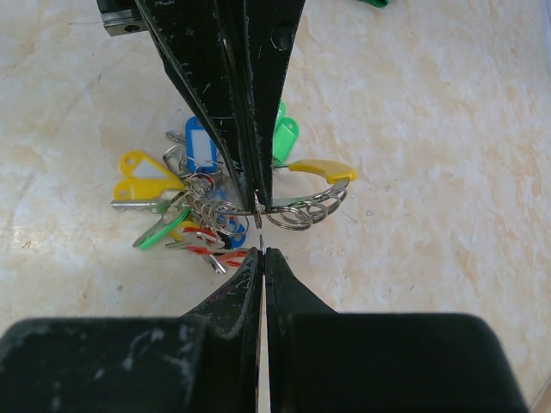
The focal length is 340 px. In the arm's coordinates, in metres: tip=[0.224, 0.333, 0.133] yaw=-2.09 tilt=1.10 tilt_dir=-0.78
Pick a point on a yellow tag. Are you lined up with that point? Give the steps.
Yellow tag: at (131, 188)
Going straight down, the gripper lands at: (196, 259)
Gap right in the image ≈ -0.050 m
Gap up in the image ≈ 0.049 m
Image right, in the arm's axes = (cos(yaw), sin(yaw)) = (cos(-2.09), sin(-2.09)) = (-0.496, -0.868)
Image up, in the arm's axes = (-sin(yaw), cos(yaw)) = (0.868, -0.496)
Move = gap right × image right + gap up × image up = -0.050 × (-0.496, -0.868) + 0.049 × (0.868, -0.496) = (0.067, 0.019) m
Target = tip + move = (0.224, 0.333) + (0.067, 0.019) = (0.291, 0.352) m
Length of the move = √(0.067² + 0.019²) = 0.070 m
Lined up (within 0.02 m)? 0.070 ≥ 0.02, so no
